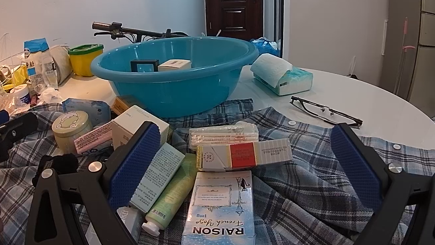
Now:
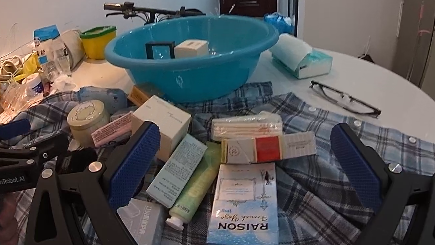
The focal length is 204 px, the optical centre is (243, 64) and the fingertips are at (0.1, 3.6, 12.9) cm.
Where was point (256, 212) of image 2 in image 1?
[231, 217]
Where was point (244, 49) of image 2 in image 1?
[223, 64]
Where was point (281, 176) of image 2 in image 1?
[259, 185]
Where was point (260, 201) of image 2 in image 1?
[236, 206]
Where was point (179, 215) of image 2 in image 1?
[155, 220]
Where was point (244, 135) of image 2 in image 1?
[220, 143]
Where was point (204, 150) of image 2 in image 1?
[181, 158]
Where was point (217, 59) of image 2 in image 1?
[197, 72]
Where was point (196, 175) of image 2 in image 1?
[173, 183]
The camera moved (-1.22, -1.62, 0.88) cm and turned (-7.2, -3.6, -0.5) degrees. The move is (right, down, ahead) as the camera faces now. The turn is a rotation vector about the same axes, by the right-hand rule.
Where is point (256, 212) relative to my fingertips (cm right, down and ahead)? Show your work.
Same point in image 1: (231, 217)
Lens distortion: large, but it mostly cancels out here
Corrected for the turn = (231, 217) rotated by (7.2, 3.6, 0.5) degrees = (243, 180)
Disparity in y = 180 - 212 = -32 px
Pixels from centre = 180 - 64 = 116 px
Depth = (focal length × move down - pixels from centre × move ahead) / disparity = (204 × (-1.62) - 116 × 0.88) / (-32) = (-330.48 - 102.08) / (-32) = -432.56 / (-32) = 13.5 cm
Right of the camera ≈ 1.0 cm
Down from the camera ≈ 12.1 cm
Offset = (right, down, depth) - fingertips = (1.0, 12.1, 13.5) - (0.1, 3.6, 12.9) = (0.9, 8.5, 0.6) cm
Between the fingers? no
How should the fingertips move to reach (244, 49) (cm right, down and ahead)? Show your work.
Same point in image 1: (223, 64)
Lens distortion: small
Corrected for the turn = (223, 64) rotated by (7.2, 3.6, 0.5) degrees = (236, 38)
Disparity in y = 38 - 49 = -11 px
Pixels from centre = 38 - 64 = -26 px
Depth = (focal length × move down - pixels from centre × move ahead) / disparity = (204 × (-1.62) - (-26) × 0.88) / (-11) = (-330.48 - (-22.88)) / (-11) = -307.6 / (-11) = 28.0 cm
Right of the camera = (x - centre x) × depth / focal length = (244 - 243) × 28.0 / 204 = 0.1 cm
Down from the camera = (y - centre y) × depth / focal length = (49 - 64) × 28.0 / 204 = -2.1 cm
Offset = (right, down, depth) - fingertips = (0.1, -2.1, 28.0) - (0.1, 3.6, 12.9) = (0.0, -5.7, 15.1) cm
Between the fingers? no
